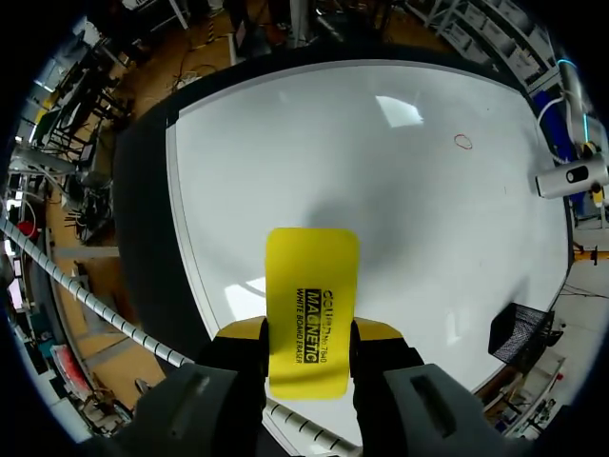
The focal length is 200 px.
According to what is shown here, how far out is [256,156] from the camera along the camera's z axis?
0.19m

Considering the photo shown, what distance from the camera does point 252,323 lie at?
8.9 cm

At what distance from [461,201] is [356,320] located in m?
0.21

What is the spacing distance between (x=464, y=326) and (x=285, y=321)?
25.1 centimetres

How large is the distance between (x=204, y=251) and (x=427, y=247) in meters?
0.24

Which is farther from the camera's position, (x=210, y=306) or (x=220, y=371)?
(x=210, y=306)

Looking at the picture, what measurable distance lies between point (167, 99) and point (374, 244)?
36.0 cm

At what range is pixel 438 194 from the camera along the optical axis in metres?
0.19

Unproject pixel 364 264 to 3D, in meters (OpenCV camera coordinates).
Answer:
(0.054, 0.030, 0.190)

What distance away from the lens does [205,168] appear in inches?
7.64

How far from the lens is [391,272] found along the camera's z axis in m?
0.19

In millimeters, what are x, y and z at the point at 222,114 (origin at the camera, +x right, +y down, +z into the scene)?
(-107, -144, 197)

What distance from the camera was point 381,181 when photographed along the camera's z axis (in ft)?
0.63

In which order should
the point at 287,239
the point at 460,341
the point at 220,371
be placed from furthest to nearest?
1. the point at 460,341
2. the point at 287,239
3. the point at 220,371

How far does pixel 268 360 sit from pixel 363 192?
0.549ft

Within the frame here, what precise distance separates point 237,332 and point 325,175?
161 millimetres

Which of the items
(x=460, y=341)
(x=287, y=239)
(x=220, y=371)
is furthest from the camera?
(x=460, y=341)

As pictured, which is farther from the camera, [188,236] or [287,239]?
[188,236]

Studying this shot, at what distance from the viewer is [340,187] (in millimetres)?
193

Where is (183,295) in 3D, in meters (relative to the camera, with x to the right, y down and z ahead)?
(-0.145, 0.071, 0.189)

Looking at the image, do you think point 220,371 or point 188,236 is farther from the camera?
point 188,236

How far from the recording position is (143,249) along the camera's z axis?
0.627 feet

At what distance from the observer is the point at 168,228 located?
192 mm
